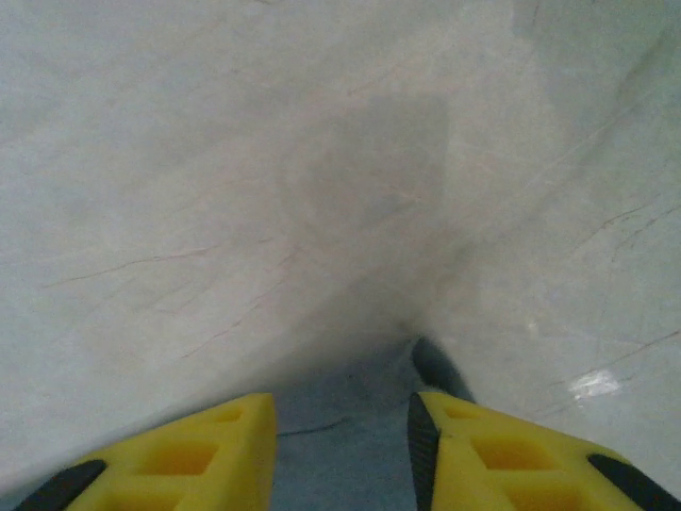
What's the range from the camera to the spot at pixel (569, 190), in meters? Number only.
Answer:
0.106
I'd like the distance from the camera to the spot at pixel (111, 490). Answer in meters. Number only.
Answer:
0.057
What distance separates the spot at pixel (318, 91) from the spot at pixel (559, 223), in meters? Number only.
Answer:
0.071
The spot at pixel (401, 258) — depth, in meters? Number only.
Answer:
0.116
